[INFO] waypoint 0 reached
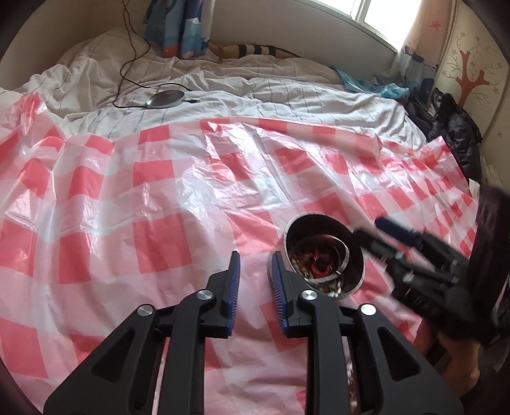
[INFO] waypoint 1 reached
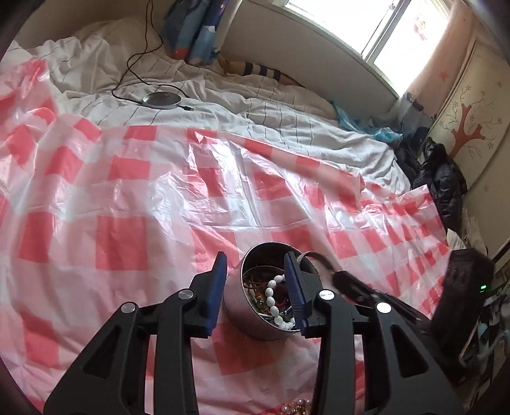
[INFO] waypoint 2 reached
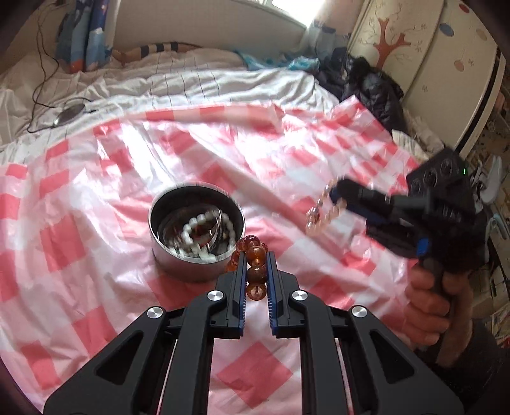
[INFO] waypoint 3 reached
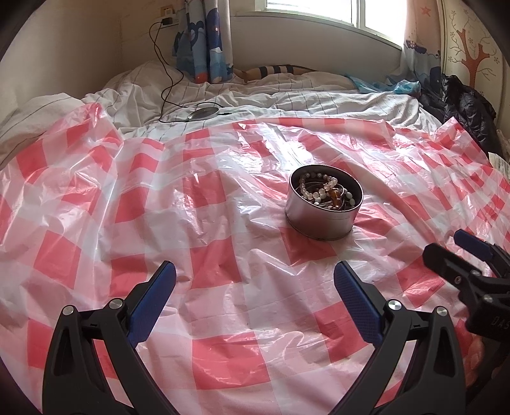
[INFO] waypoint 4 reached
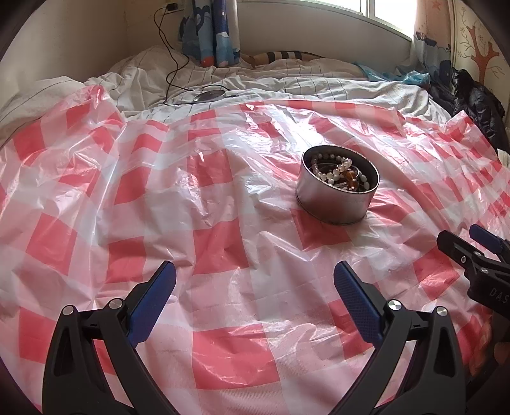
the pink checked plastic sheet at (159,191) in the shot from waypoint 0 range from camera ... 21.0 centimeters
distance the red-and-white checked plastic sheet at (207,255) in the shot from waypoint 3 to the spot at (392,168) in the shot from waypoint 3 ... 37.2 centimeters
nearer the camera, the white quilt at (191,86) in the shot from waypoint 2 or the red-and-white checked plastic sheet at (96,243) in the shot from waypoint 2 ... the red-and-white checked plastic sheet
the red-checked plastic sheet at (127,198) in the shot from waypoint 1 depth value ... 18.5 centimeters
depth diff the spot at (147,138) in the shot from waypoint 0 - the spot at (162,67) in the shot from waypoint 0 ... -17.7 centimeters
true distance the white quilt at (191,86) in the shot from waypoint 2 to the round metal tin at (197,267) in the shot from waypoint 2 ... 58.1 centimeters
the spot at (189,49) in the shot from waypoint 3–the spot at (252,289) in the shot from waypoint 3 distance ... 93.8 centimeters
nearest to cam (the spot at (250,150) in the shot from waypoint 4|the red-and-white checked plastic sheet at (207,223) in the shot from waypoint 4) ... the red-and-white checked plastic sheet at (207,223) in the shot from waypoint 4
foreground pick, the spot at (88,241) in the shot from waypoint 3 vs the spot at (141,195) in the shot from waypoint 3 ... the spot at (88,241) in the shot from waypoint 3
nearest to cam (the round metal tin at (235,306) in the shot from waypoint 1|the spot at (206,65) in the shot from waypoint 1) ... the round metal tin at (235,306) in the shot from waypoint 1
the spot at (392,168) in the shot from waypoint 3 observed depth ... 32.0 centimeters
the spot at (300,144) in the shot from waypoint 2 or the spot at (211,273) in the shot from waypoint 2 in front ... the spot at (211,273) in the shot from waypoint 2
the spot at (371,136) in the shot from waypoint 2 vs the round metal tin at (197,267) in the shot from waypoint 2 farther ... the spot at (371,136) in the shot from waypoint 2
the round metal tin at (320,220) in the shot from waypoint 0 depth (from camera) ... 21.3 centimeters
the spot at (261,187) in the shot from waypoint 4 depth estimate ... 22.4 centimeters
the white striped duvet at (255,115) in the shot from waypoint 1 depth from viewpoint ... 55.0 centimeters
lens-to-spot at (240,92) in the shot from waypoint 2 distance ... 55.2 centimeters
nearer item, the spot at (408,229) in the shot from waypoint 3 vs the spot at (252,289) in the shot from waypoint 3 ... the spot at (252,289) in the shot from waypoint 3
